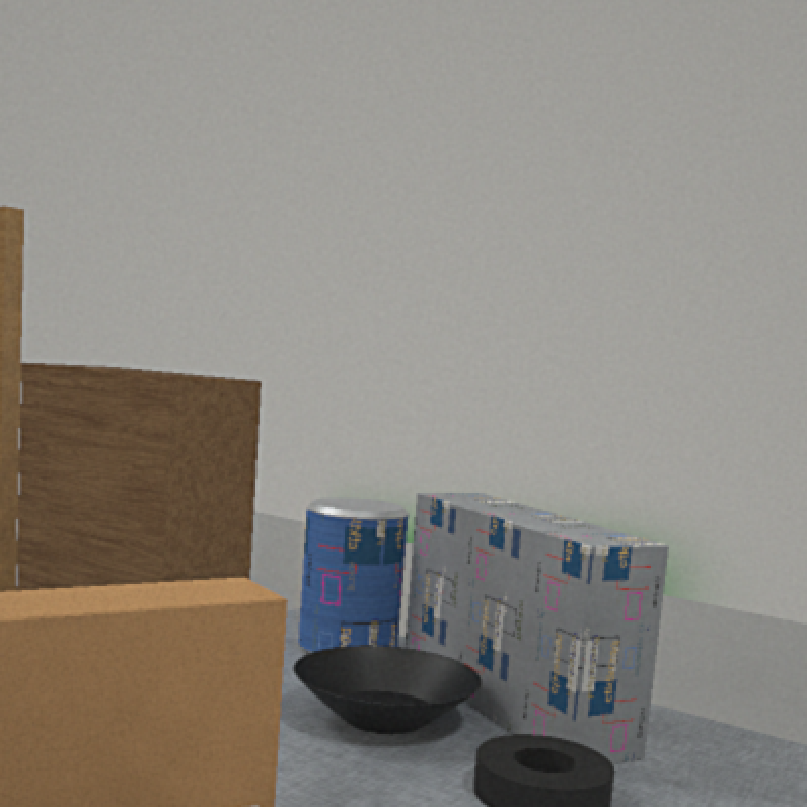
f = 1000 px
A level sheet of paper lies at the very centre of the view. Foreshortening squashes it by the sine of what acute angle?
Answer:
2 degrees
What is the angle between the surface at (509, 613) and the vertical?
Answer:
0 degrees
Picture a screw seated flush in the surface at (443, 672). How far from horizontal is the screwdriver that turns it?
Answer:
46 degrees
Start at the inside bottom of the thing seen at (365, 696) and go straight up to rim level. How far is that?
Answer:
1 in
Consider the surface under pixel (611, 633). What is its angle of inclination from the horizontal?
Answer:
90 degrees
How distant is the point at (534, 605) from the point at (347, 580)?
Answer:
7 in
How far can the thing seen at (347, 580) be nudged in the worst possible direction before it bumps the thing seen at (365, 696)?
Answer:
2 in
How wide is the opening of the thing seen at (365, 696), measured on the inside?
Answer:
4 in
